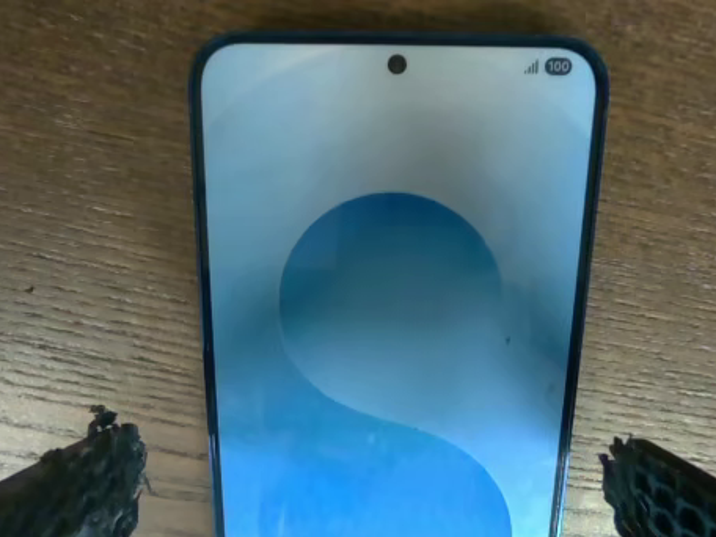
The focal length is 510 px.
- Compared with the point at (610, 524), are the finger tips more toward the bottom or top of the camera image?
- top
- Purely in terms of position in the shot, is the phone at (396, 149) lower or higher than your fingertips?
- higher
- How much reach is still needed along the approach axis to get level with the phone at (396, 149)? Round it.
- 3 centimeters
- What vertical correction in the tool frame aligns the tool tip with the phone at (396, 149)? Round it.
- up by 5 centimeters
